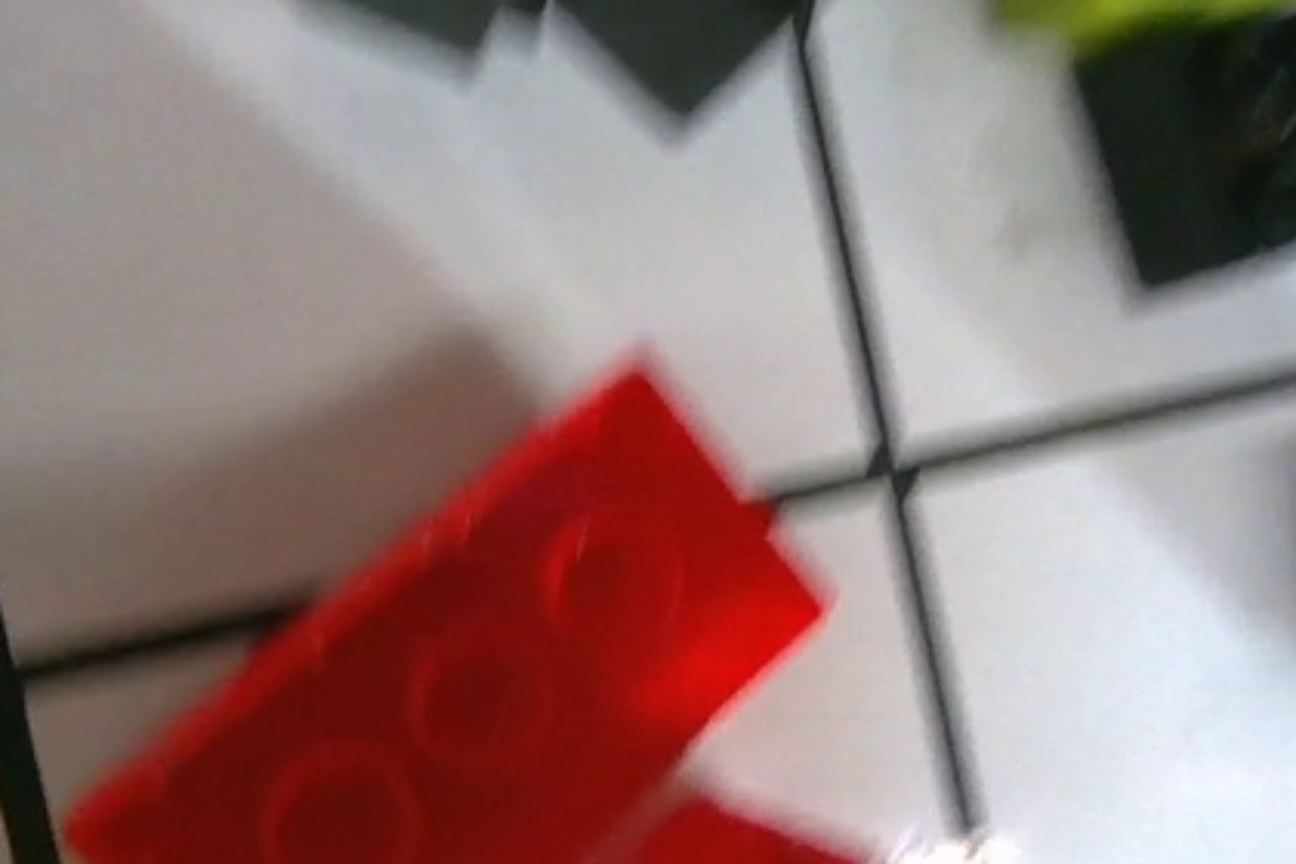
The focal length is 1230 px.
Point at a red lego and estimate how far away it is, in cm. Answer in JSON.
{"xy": [445, 735], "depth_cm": 10.8}
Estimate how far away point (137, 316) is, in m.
0.12
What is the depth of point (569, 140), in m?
0.14
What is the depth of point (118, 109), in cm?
12.0
